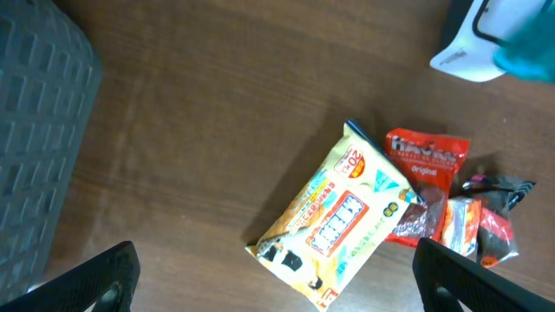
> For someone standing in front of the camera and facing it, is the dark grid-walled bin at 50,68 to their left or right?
right
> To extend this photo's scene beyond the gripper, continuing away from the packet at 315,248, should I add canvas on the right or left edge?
left
